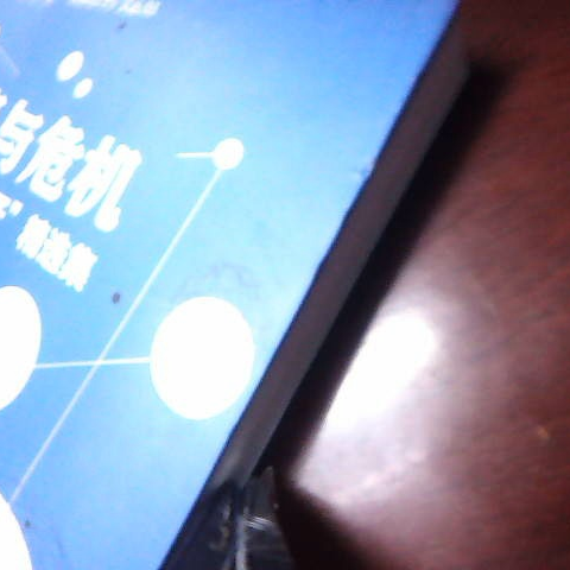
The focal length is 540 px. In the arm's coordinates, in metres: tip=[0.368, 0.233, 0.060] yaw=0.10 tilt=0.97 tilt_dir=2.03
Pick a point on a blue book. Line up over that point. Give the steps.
Blue book: at (153, 189)
Spot straight below the gripper: (237, 493)
Error right in the image ≈ -0.014 m
Error up in the image ≈ 0.056 m
Image right, in the arm's axes = (cos(yaw), sin(yaw)) = (cos(0.10), sin(0.10)) = (0.995, 0.100)
Image up, in the arm's axes = (-sin(yaw), cos(yaw)) = (-0.100, 0.995)
Move = error right × image right + error up × image up = -0.014 × (0.995, 0.100) + 0.056 × (-0.100, 0.995) = (-0.020, 0.054) m
New position = tip + move = (0.368, 0.233) + (-0.020, 0.054) = (0.348, 0.287) m
Distance to move = √((-0.020)² + 0.054²) = 0.058 m
Lined up before moving (within 0.02 m)? 0.058 ≥ 0.02, so no
